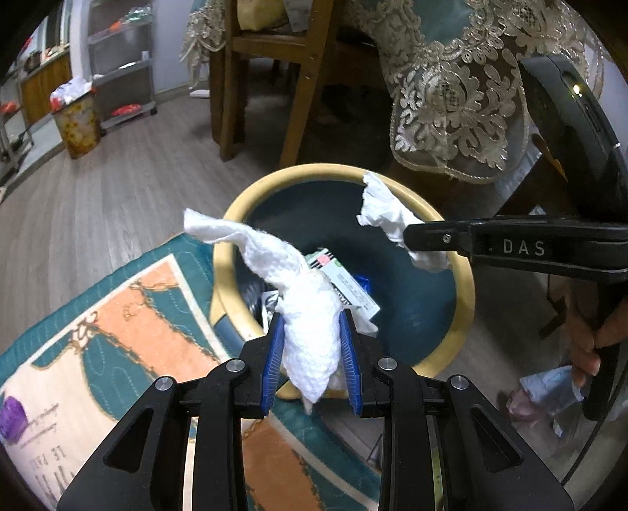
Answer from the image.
The camera depth at the white printed carton near (353, 291) is 13.9 in.
The estimated depth of the crumpled white paper towel near (306, 315) from the camera is 4.6 in.
Relative to the camera, pixel (277, 145) is deeper than the thin white tissue near (387, 216) by 24.4 in.
